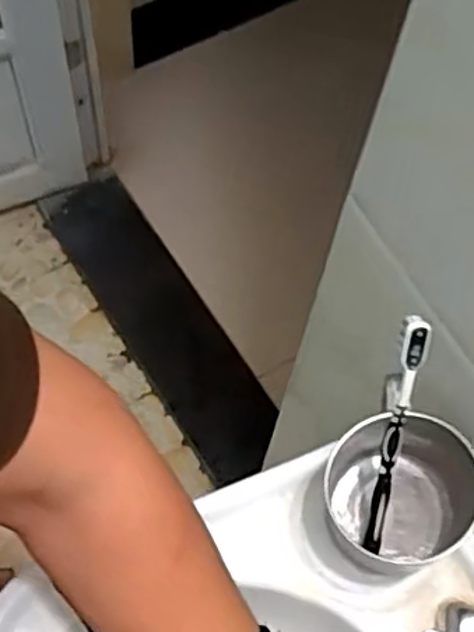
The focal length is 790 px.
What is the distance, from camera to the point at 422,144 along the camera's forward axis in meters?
0.420

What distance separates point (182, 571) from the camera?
12.90 inches

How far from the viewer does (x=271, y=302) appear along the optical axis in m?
1.712

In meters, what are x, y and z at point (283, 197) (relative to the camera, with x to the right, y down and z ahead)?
(0.098, -0.249, 1.808)

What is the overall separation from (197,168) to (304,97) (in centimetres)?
27.6

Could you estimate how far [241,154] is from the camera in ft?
6.012

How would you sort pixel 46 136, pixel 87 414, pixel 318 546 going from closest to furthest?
pixel 87 414
pixel 318 546
pixel 46 136

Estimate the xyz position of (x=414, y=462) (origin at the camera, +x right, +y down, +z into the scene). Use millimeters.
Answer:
(122, 101, 544)

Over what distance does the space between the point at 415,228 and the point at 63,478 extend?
242mm

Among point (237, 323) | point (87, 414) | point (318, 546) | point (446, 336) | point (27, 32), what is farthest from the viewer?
point (237, 323)

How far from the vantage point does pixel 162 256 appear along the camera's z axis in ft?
4.976

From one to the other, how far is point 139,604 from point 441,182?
25.6 centimetres

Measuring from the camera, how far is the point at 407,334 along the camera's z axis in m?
0.454

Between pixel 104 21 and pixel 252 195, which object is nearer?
pixel 104 21

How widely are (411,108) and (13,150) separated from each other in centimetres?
111.7

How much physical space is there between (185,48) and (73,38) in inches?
21.29

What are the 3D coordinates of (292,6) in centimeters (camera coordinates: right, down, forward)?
(11.5, -64.7, 183.8)

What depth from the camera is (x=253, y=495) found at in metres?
0.541

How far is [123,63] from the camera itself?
1.631 m

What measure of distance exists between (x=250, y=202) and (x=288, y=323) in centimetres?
29.8

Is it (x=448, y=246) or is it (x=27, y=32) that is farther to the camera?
(x=27, y=32)

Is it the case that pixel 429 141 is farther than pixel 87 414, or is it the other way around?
pixel 429 141

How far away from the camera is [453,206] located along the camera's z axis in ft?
1.385
